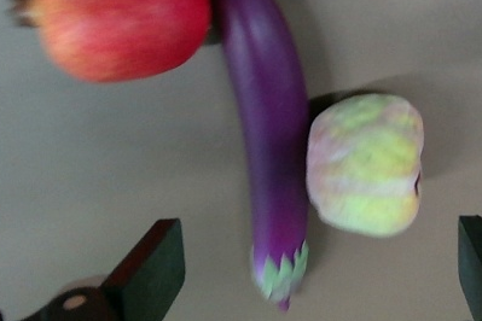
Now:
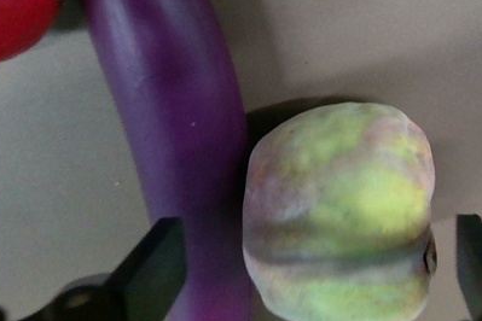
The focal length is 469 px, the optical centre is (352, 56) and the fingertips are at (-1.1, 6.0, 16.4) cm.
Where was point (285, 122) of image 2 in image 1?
[333, 105]
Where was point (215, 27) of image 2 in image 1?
[293, 49]
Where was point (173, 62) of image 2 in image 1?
[269, 69]
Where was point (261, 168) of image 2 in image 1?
[319, 131]
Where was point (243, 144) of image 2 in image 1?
[307, 117]
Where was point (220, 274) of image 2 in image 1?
[290, 198]
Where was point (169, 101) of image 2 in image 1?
[266, 92]
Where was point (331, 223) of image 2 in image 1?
[361, 162]
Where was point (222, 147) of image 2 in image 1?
[295, 120]
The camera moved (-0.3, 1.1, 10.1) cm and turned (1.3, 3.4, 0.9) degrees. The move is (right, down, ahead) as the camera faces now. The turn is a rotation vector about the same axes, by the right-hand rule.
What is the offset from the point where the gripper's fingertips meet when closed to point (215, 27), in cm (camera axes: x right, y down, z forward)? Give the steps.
Match in image 1: (293, 49)
Lens distortion: small
Corrected for the turn = (293, 49) rotated by (-1.3, -3.4, -0.9) degrees = (264, 61)
Disparity in x = 264 - 215 = 49 px
Pixels from centre = 264 - 352 = -88 px
Depth = (focal length * move right - pixels from centre * move ahead) / disparity = (469 * (-0.3) - (-88) * 10.1) / 49 = (-140.7 - (-888.8)) / 49 = 748.1 / 49 = 15.3 cm
Right of the camera = (x - centre x) * depth / focal length = (215 - 352) * 15.3 / 469 = -4.5 cm
Down from the camera = (y - centre y) * depth / focal length = (27 - 56) * 15.3 / 469 = -0.9 cm
Offset = (right, down, depth) - fingertips = (-4.5, -0.9, 15.3) - (-1.1, 6.0, 16.4) = (-3.4, -6.9, -1.1) cm
Is that point where the fingertips would close? no
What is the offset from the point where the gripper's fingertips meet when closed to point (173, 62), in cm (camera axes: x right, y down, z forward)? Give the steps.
Match in image 1: (269, 69)
Lens distortion: small
Corrected for the turn = (269, 69) rotated by (-1.3, -3.4, -0.9) degrees = (240, 81)
Disparity in x = 240 - 173 = 67 px
Pixels from centre = 240 - 352 = -112 px
Depth = (focal length * move right - pixels from centre * move ahead) / disparity = (469 * (-0.3) - (-112) * 10.1) / 67 = (-140.7 - (-1131.2)) / 67 = 990.5 / 67 = 14.8 cm
Right of the camera = (x - centre x) * depth / focal length = (173 - 352) * 14.8 / 469 = -5.6 cm
Down from the camera = (y - centre y) * depth / focal length = (62 - 56) * 14.8 / 469 = 0.2 cm
Offset = (right, down, depth) - fingertips = (-5.6, 0.2, 14.8) - (-1.1, 6.0, 16.4) = (-4.5, -5.8, -1.6) cm
Is that point where the fingertips would close? no
